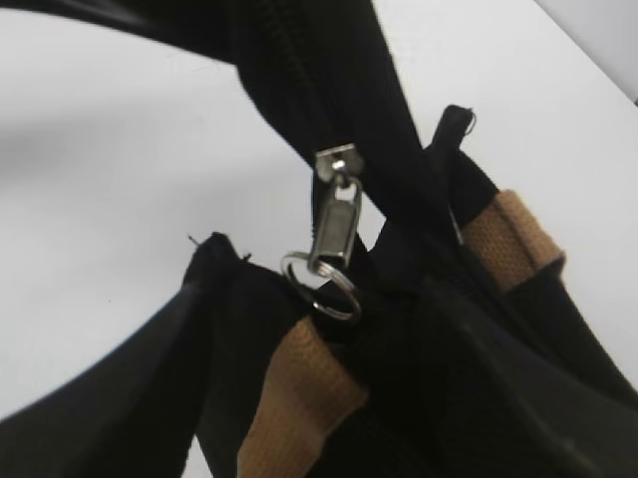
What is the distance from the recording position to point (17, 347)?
0.290 metres

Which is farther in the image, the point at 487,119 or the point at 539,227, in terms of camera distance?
the point at 487,119

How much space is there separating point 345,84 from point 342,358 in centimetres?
7.4

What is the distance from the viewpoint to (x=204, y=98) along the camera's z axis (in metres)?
0.376

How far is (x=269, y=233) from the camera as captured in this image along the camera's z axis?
13.03 inches

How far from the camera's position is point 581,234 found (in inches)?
13.65

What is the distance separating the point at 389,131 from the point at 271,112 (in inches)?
0.93

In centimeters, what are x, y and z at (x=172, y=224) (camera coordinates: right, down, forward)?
(-9.9, 0.2, 32.9)

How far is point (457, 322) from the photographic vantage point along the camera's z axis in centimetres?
9.6

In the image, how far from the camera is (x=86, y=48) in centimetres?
38.9

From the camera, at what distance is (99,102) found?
0.368m

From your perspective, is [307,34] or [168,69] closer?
[307,34]

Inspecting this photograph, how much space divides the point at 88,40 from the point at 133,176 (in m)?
0.135

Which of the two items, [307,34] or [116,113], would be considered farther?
[116,113]

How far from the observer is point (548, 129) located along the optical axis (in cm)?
38.4

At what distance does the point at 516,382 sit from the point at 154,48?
39.2 centimetres

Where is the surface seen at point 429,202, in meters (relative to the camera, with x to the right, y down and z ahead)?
(0.027, -0.004, 0.120)
